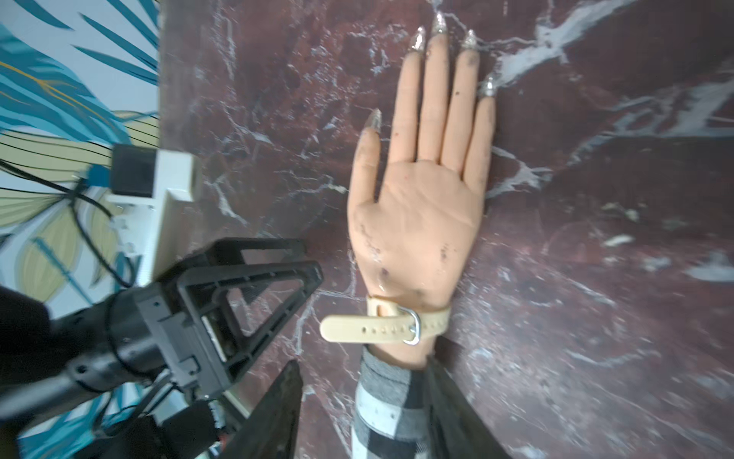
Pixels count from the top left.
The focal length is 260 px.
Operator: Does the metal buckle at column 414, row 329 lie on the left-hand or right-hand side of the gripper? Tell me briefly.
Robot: I'd say right.
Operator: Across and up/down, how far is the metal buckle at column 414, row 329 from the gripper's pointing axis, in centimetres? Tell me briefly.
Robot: Move the gripper 3 centimetres right and 3 centimetres down.
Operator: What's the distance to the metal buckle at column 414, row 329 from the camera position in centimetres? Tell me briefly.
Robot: It's 15 centimetres away.
